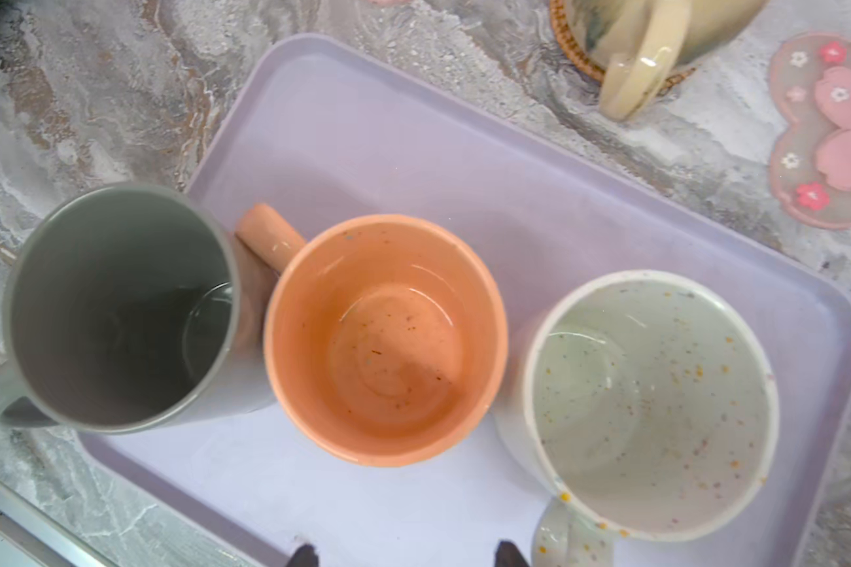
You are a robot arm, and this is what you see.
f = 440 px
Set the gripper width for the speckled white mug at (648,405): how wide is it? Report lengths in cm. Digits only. 9.1
